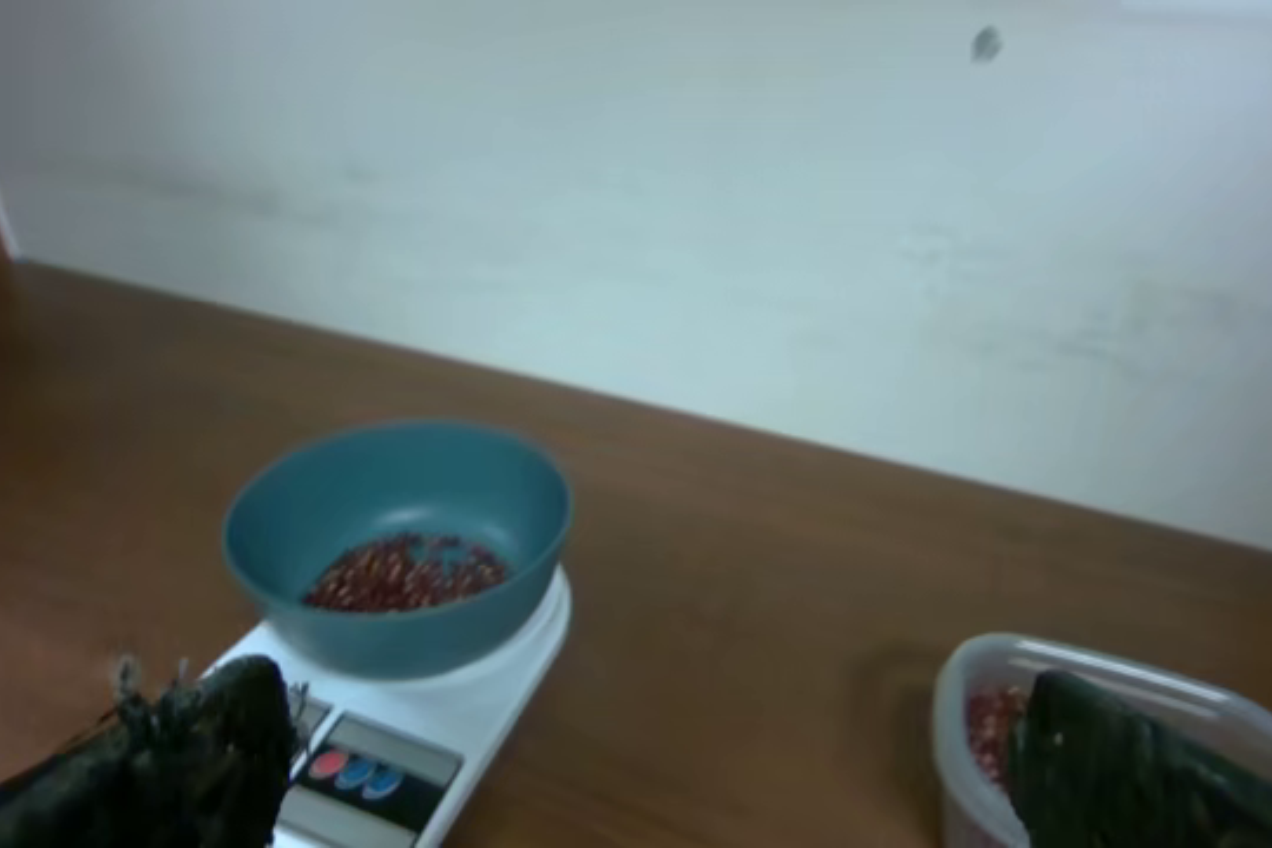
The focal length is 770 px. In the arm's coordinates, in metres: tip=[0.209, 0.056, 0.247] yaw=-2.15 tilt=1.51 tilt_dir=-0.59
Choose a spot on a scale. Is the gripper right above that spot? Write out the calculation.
Scale: at (403, 733)
Where the gripper would land: below the image
Error right in the image: about -0.106 m
Error up in the image: about 0.184 m
Image right, in the arm's axes = (cos(yaw), sin(yaw)) = (cos(-2.15), sin(-2.15)) = (-0.547, -0.837)
Image up, in the arm's axes = (-sin(yaw), cos(yaw)) = (0.837, -0.547)
Move = error right * image right + error up * image up = -0.106 * (-0.547, -0.837) + 0.184 * (0.837, -0.547) = (0.212, -0.012) m
New position = tip + move = (0.209, 0.056) + (0.212, -0.012) = (0.421, 0.044) m
Distance to move = sqrt(0.212^2 + (-0.012)^2) = 0.212 m
Lined up (within 0.02 m)? 0.212 >= 0.02, so no
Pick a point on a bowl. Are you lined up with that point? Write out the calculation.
Bowl: at (446, 479)
Where the gripper would land: below the image
Error right in the image: about -0.119 m
Error up in the image: about 0.328 m
Image right, in the arm's axes = (cos(yaw), sin(yaw)) = (cos(-2.15), sin(-2.15)) = (-0.547, -0.837)
Image up, in the arm's axes = (-sin(yaw), cos(yaw)) = (0.837, -0.547)
Move = error right * image right + error up * image up = -0.119 * (-0.547, -0.837) + 0.328 * (0.837, -0.547) = (0.340, -0.080) m
New position = tip + move = (0.209, 0.056) + (0.340, -0.080) = (0.549, -0.024) m
Distance to move = sqrt(0.340^2 + (-0.080)^2) = 0.349 m
Lined up (within 0.02 m)? 0.349 >= 0.02, so no
